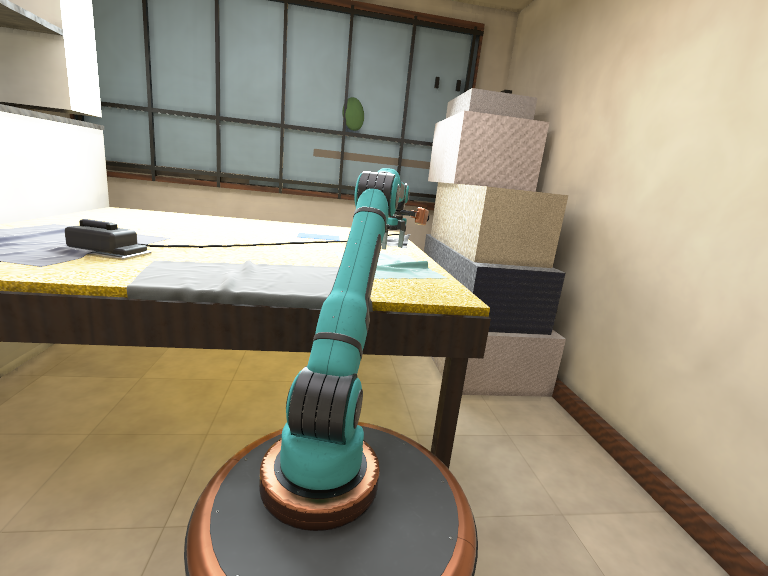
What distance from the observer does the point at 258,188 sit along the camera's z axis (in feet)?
10.47

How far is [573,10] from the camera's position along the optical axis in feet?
7.86

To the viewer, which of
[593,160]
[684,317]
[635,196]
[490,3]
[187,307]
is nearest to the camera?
[187,307]

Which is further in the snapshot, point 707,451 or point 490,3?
point 490,3

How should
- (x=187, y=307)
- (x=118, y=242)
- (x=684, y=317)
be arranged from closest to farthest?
(x=187, y=307) → (x=118, y=242) → (x=684, y=317)

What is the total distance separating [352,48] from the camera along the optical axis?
3021 millimetres

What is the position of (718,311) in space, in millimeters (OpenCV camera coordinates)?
(1206, 85, 1410)

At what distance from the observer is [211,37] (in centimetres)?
287.9

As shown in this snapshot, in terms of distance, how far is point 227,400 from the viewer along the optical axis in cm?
189.1

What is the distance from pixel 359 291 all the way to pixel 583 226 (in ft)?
5.81

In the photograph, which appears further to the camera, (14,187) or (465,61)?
(465,61)

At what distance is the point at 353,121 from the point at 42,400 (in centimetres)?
263.3

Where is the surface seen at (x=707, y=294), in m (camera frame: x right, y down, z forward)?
(1.203, 0.024, 1.454)

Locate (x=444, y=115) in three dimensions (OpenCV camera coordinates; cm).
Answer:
(50.2, -143.3, 324.9)

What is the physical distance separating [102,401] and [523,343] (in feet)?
6.83

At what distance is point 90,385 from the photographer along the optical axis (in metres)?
1.89

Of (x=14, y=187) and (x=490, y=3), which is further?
(x=490, y=3)

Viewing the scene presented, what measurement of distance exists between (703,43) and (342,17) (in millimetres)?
2377

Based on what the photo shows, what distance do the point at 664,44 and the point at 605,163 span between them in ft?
1.75

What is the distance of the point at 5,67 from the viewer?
85.46 inches

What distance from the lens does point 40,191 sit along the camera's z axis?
2.06 m

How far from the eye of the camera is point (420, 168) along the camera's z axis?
3344 mm

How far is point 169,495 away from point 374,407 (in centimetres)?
93.6
